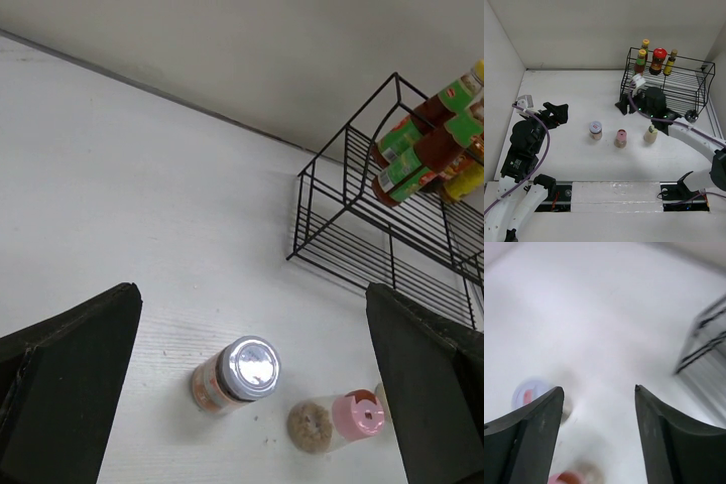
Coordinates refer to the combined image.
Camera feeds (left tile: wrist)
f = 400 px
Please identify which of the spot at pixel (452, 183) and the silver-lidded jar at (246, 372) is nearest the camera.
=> silver-lidded jar at (246, 372)
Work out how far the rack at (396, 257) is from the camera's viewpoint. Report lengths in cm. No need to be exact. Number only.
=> 74
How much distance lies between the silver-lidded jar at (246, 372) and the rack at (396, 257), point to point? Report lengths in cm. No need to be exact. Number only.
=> 48
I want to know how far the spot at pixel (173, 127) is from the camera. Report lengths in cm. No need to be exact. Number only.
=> 62
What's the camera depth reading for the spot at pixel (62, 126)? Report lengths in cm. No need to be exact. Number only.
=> 53
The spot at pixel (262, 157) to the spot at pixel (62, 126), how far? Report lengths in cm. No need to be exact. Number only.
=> 32
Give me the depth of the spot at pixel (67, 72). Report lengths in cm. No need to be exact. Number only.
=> 58
